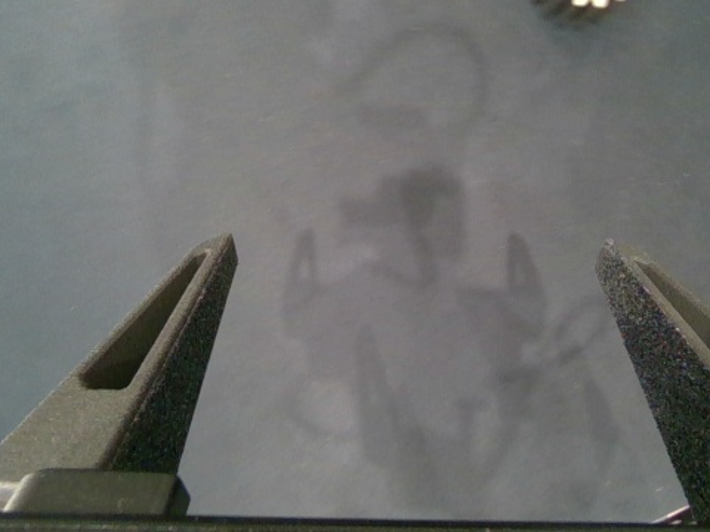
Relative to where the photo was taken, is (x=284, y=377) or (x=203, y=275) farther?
(x=284, y=377)

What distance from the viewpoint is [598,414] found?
0.245 m

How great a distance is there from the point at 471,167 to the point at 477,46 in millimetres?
56

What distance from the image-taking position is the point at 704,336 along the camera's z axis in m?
0.090

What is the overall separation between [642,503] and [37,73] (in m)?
0.380

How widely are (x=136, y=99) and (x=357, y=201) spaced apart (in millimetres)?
116

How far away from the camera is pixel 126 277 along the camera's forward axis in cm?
24.8

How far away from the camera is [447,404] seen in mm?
250

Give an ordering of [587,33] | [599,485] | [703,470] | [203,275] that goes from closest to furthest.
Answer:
[703,470] → [203,275] → [587,33] → [599,485]

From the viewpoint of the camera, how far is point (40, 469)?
66mm

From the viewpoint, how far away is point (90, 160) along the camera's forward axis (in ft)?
0.785

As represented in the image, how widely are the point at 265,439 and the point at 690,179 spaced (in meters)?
0.252

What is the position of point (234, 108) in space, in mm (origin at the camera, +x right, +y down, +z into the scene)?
(-57, -75, 231)

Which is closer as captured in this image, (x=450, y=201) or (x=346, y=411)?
(x=450, y=201)

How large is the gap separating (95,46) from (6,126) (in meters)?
0.059

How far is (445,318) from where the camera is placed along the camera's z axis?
9.55 inches

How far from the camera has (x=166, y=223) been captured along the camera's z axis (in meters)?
0.243

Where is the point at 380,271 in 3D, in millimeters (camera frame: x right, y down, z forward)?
(13, 3, 241)

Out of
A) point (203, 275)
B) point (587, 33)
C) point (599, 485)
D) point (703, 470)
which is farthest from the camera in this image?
point (599, 485)

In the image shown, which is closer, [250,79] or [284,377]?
[250,79]

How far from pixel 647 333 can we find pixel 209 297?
95 mm

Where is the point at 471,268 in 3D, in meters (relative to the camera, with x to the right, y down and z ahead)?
(0.058, 0.001, 0.237)

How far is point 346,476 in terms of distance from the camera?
0.260 meters
